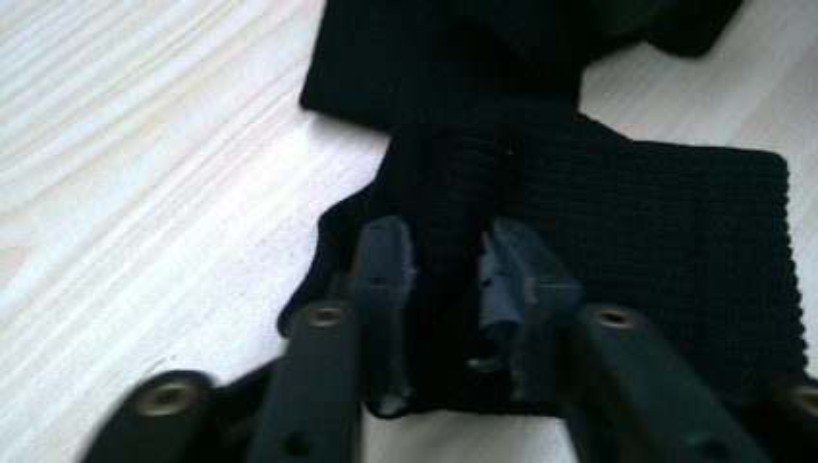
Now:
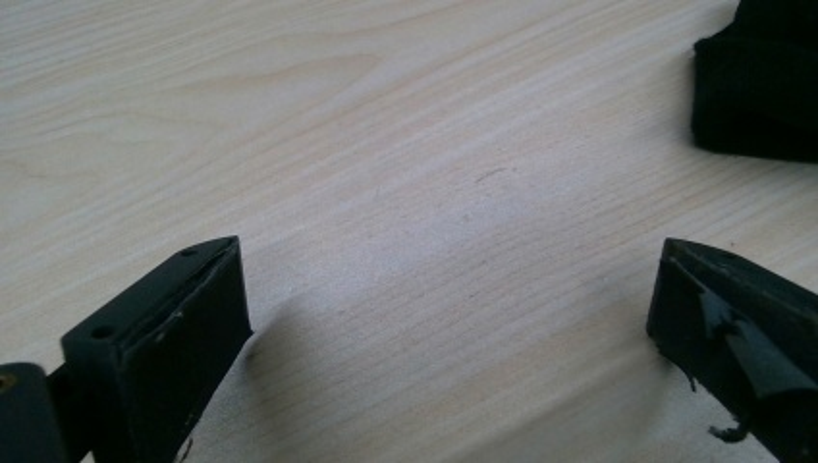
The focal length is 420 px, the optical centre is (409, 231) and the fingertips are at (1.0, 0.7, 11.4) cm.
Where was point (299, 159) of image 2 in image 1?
out of view
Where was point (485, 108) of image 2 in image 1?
[142, 288]
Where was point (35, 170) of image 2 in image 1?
out of view
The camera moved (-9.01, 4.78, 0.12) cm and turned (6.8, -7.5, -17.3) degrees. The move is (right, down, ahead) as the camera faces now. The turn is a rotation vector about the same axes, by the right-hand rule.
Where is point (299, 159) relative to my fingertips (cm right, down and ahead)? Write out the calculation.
Same point in image 1: out of view, so can't triangulate
Depth ≈ 12.5 cm
Right of the camera = (x − centre x) × depth ÷ focal length = (299 − 409) × 12.5 ÷ 420 = -3.3 cm
Down from the camera = (y − centre y) × depth ÷ focal length = (159 − 231) × 12.5 ÷ 420 = -2.1 cm
Offset = (right, down, depth) − fingertips = (-3.3, -2.1, 12.5) − (1.0, 0.7, 11.4) = (-4.3, -2.8, 1.1) cm
Between the fingers? no
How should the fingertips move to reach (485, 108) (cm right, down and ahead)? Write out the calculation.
Same point in image 1: (142, 288)
Lens distortion: small
Without the rotation = (142, 288) rotated by (-6.8, 7.5, 17.3) degrees = (199, 263)
Disparity in x = 199 − 485 = -286 px
Pixels from centre = 199 − 409 = -210 px
Depth = (focal length × move right − pixels from centre × move ahead) ÷ disparity = (420 × (-9.01) − (-210) × 0.12) ÷ (-286) = (-3784.2 − (-25.2)) ÷ (-286) = -3759 ÷ (-286) = 13.1 cm
Right of the camera = (x − centre x) × depth ÷ focal length = (485 − 409) × 13.1 ÷ 420 = 2.4 cm
Down from the camera = (y − centre y) × depth ÷ focal length = (108 − 231) × 13.1 ÷ 420 = -3.8 cm
Offset = (right, down, depth) − fingertips = (2.4, -3.8, 13.1) − (1.0, 0.7, 11.4) = (1.4, -4.5, 1.7) cm
Between the fingers? no
